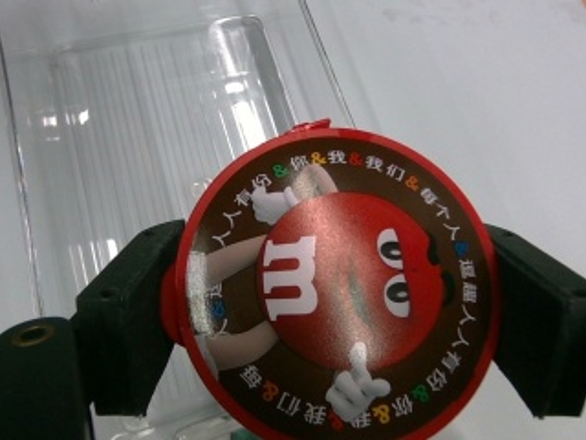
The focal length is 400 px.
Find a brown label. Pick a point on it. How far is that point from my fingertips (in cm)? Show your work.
Where the fingertips would meet: pixel (320, 242), depth ≈ 11.2 cm
Brown label: pixel (332, 307), depth ≈ 6.9 cm
Forward = object depth − fingertip depth = 6.9 − 11.2 = -4.3 cm
Right of the fingertips ≈ -0.1 cm
Down from the fingertips ≈ 0.9 cm
Total distance = √(forward² + right² + down²) = √((-4.3)² + (-0.1)² + 0.9²) = 4.4 cm
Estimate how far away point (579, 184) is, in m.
0.293
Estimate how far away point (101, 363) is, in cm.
6.3
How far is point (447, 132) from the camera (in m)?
0.293
